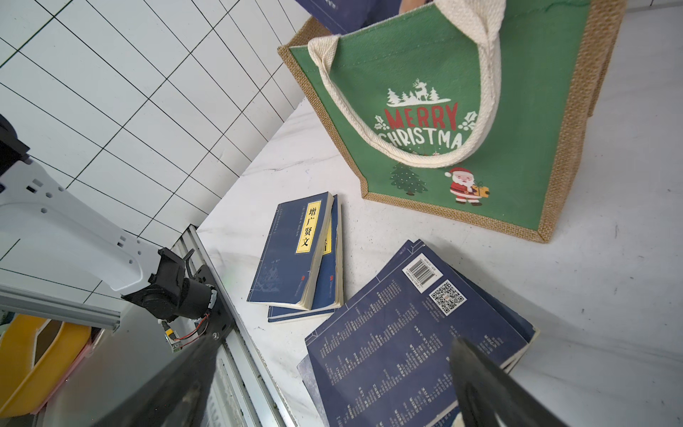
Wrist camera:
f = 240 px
The actual distance between the spot at <313, 254> and the spot at <475, 370> is close to 29.9 centimetres.
The actual distance between the spot at <362, 86> and the spot at <551, 135> is close to 16.3 centimetres.
The actual distance between the spot at <488, 218> and the spot at <58, 244> is close to 51.9 centimetres.
Comparing how far the spot at <58, 244> and the spot at <551, 135> are from the camera, the nearer is the spot at <551, 135>.
From the lens, the spot at <451, 261> is about 30.3 centimetres away.
